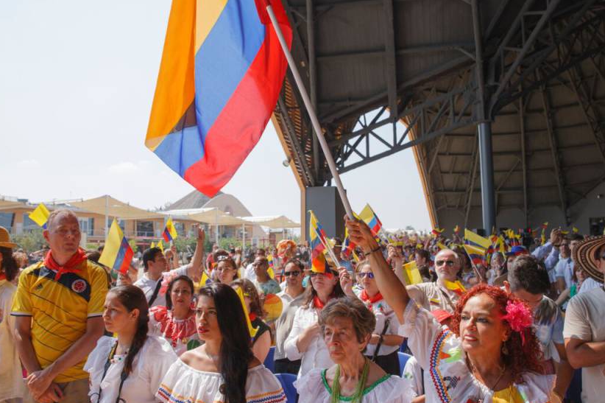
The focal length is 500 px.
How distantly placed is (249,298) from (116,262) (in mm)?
1733

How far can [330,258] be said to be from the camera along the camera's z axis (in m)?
6.54

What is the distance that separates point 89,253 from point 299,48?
332 inches

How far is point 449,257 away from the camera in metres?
4.24

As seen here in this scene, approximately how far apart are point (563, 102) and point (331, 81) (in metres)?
14.7

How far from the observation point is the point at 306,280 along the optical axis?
5.02 metres

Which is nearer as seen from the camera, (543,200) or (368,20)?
(368,20)

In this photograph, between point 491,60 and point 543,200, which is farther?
point 543,200

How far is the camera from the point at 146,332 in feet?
9.18

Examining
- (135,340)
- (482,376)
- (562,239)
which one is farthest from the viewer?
(562,239)

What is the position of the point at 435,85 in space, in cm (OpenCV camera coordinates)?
(441, -387, 1671)

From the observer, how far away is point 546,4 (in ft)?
37.2

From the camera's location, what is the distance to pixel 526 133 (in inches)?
962

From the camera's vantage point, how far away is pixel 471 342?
1983 millimetres

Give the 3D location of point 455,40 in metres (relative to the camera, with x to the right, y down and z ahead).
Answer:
(3.66, -3.85, 12.04)

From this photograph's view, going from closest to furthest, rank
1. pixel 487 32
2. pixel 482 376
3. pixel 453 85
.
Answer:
pixel 482 376 → pixel 487 32 → pixel 453 85

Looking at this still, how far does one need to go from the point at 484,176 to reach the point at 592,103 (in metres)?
12.5

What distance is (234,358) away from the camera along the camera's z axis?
230cm

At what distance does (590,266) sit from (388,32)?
9.44 m

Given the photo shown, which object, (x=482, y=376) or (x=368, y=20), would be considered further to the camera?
(x=368, y=20)

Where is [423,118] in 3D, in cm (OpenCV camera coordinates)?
(343, -236, 1424)

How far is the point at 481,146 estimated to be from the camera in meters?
12.8

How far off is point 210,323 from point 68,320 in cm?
101
